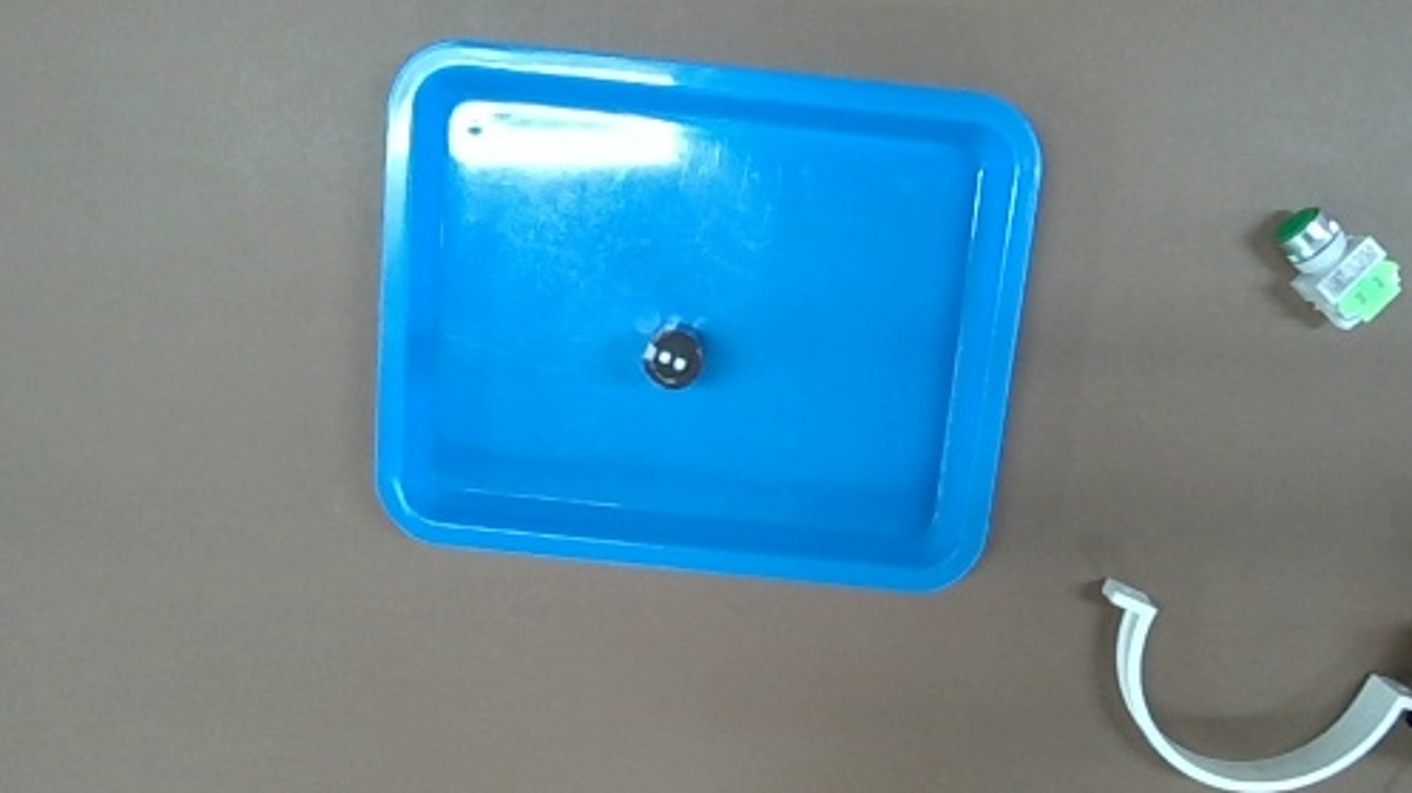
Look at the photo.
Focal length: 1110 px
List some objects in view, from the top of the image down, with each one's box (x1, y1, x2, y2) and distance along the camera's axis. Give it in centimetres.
- blue plastic tray: [378, 43, 1043, 591]; 60.2 cm
- green and white connector: [1278, 207, 1401, 330]; 57.0 cm
- small black round button: [642, 324, 705, 389]; 56.3 cm

